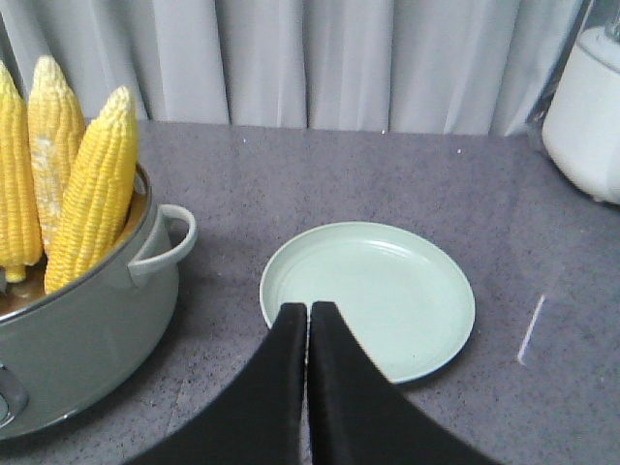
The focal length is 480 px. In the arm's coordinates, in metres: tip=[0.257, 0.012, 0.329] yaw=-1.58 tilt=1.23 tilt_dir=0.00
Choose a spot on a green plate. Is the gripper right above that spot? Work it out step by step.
Green plate: pixel (388, 290)
Spot straight below the gripper: below the image
Gap right in the image ≈ 0.076 m
Gap up in the image ≈ 0.243 m
Image right, in the arm's axes = (cos(yaw), sin(yaw)) = (cos(-1.58), sin(-1.58)) = (-0.009, -1.000)
Image up, in the arm's axes = (-sin(yaw), cos(yaw)) = (1.000, -0.009)
Move = gap right · image right + gap up · image up = 0.076 · (-0.009, -1.000) + 0.243 · (1.000, -0.009) = (0.242, -0.078) m
New position = tip + move = (0.257, 0.012) + (0.242, -0.078) = (0.499, -0.066) m
Distance to move = √(0.242² + (-0.078)²) = 0.254 m
Lined up (within 0.02 m)? 0.254 ≥ 0.02, so no
